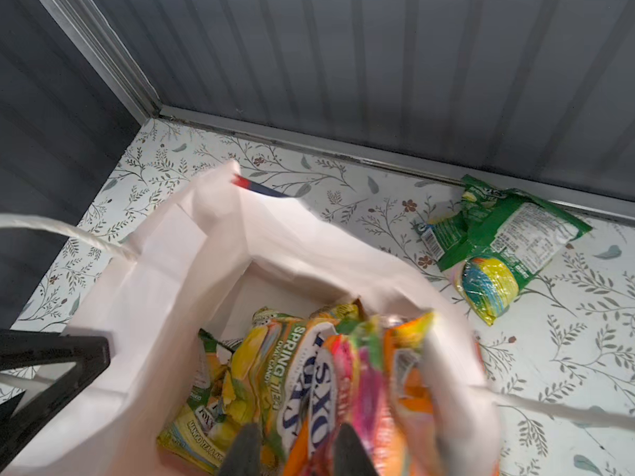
Query: Is the green packet at (504, 235)'s center x pixel coordinate less than the yellow-green packet at (264, 365)'s?
Result: no
Query: Suppose the yellow-green packet at (264, 365) leans over sideways onto the green packet at (504, 235). Which side of the yellow-green packet at (264, 365) should be propped, right or left, camera's view?
Result: right
